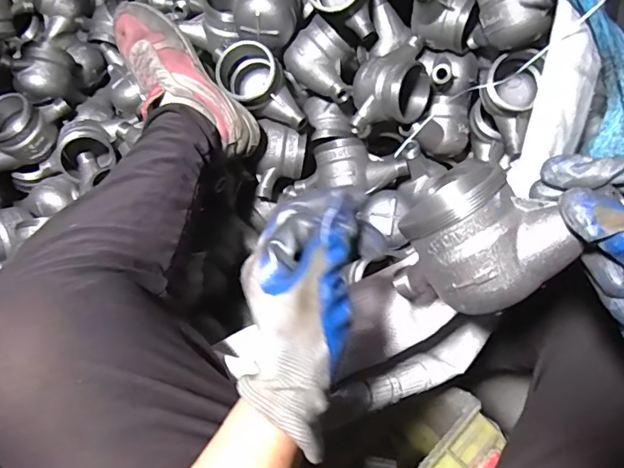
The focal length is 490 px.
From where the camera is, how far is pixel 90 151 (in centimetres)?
70.8

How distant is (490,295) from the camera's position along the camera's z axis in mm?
300

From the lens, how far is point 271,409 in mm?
267

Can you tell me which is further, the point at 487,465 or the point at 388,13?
the point at 388,13

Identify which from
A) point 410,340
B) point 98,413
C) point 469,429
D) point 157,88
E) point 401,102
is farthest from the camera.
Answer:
point 401,102

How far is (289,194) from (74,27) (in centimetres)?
50.8

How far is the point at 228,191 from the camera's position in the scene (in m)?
0.707

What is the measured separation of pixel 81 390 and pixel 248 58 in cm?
49.6

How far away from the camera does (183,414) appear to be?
12.07 inches

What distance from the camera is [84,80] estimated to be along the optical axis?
0.811 m

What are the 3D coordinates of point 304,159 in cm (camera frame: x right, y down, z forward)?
(-1.0, -10.3, 67.4)

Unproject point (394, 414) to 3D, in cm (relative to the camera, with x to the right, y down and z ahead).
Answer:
(14.8, 32.3, 87.2)

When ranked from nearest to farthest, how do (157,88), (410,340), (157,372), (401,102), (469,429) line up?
1. (157,372)
2. (410,340)
3. (469,429)
4. (157,88)
5. (401,102)

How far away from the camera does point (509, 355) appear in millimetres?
571

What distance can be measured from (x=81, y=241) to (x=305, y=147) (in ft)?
1.252

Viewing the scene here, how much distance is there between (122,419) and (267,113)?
459 mm

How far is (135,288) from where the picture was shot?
345 mm

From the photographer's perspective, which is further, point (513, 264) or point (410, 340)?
point (410, 340)

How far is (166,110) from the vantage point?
1.722 feet

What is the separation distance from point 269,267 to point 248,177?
42.5 centimetres

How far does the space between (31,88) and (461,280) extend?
712mm

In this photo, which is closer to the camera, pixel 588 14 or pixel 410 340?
pixel 410 340

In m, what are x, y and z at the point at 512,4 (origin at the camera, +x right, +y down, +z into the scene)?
(0.228, -0.261, 0.555)
